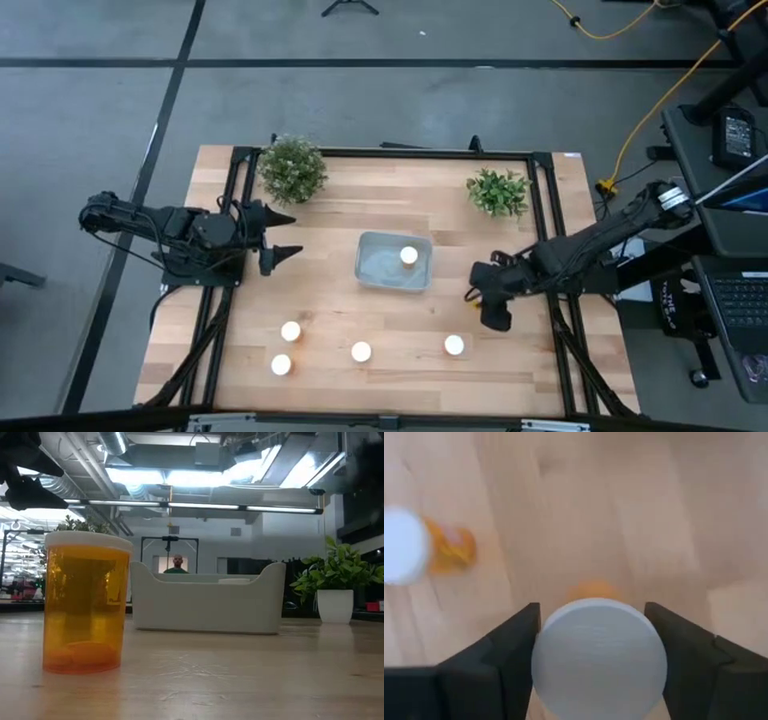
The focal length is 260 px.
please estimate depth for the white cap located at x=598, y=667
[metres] ~0.081 m
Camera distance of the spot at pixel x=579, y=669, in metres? ~0.081 m
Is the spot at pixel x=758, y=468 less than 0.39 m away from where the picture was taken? yes
